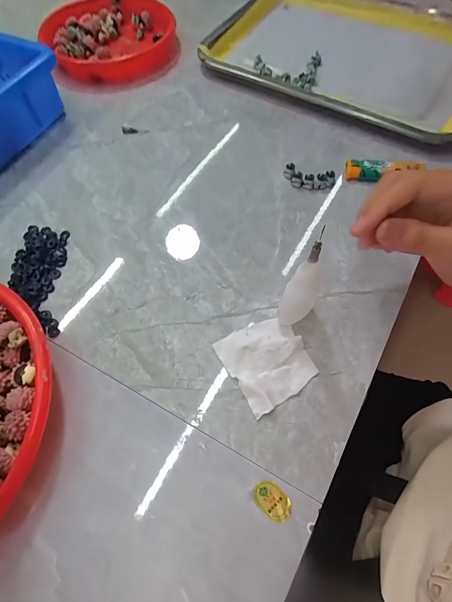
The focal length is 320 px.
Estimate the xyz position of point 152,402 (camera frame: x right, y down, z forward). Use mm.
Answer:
(-56, 79, 235)

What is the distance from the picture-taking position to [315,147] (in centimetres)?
38.0

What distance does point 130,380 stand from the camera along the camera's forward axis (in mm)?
244

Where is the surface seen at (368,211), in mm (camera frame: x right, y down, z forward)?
(92, -56, 209)

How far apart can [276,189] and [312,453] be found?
0.26 metres

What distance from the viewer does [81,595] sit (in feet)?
0.58

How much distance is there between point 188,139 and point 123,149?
0.07 metres

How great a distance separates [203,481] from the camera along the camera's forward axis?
0.21 m

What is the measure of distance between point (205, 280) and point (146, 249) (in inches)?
2.66

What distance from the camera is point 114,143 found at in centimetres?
37.9

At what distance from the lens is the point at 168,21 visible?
18.19 inches

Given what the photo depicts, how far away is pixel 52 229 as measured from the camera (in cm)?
32.3

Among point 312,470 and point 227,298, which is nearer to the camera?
point 312,470

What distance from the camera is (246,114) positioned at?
39.9 cm

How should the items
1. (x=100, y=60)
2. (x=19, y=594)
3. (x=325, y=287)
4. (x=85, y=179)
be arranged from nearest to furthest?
(x=19, y=594)
(x=325, y=287)
(x=85, y=179)
(x=100, y=60)

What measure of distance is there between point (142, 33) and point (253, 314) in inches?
17.51

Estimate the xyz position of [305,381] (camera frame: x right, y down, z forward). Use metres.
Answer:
(0.062, 0.064, 0.240)

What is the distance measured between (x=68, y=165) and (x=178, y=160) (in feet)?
0.40

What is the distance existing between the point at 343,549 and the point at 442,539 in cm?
10.4

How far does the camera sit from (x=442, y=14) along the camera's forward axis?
1.511 feet

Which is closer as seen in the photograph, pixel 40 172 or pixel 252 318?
pixel 252 318

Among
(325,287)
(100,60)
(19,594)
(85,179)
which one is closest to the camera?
(19,594)

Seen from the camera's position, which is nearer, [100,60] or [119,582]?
[119,582]
